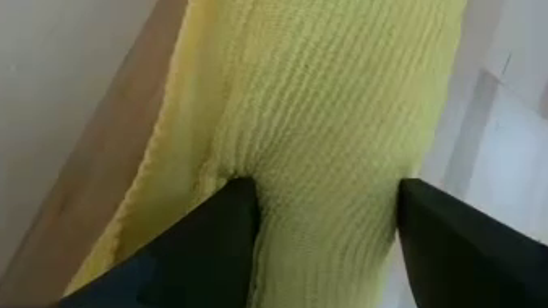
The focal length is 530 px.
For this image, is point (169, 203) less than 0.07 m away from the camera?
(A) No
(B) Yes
(A) No
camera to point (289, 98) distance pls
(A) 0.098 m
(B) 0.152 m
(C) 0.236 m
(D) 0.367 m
(A) 0.098 m
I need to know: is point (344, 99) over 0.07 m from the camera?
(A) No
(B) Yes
(B) Yes
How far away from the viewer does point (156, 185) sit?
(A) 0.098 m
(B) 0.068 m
(A) 0.098 m
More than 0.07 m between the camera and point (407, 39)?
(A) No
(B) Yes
(B) Yes
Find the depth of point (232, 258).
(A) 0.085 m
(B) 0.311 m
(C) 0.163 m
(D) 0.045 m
(A) 0.085 m
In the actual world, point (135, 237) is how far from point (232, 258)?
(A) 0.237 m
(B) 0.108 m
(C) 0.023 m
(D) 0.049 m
(C) 0.023 m
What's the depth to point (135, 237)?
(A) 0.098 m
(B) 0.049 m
(A) 0.098 m
